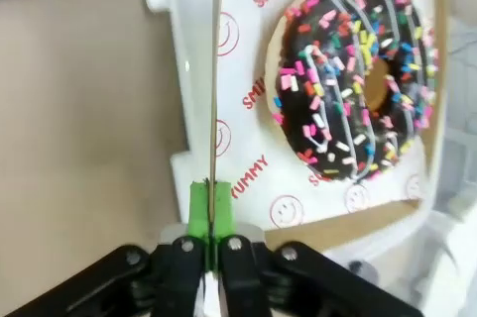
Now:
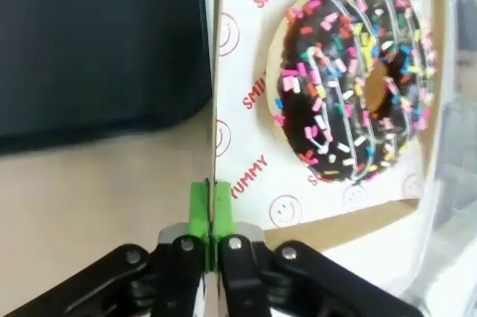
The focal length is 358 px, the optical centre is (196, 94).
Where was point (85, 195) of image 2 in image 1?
[13, 72]
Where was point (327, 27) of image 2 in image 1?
moved
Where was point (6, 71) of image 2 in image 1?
out of view
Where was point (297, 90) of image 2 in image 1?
moved
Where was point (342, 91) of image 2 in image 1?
moved
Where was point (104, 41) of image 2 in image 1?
out of view
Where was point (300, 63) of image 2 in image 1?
moved
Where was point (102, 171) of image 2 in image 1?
[30, 43]
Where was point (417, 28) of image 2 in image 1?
moved
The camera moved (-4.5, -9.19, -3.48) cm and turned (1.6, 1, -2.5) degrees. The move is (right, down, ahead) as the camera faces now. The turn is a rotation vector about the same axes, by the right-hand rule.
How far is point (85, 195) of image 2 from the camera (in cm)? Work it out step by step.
Match in image 1: (13, 72)
Lens distortion: too large to triangulate
Depth by eye: about 25.7 cm
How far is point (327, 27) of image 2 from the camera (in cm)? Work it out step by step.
Match in image 1: it moved, so can't triangulate
Depth by eye: about 12.3 cm
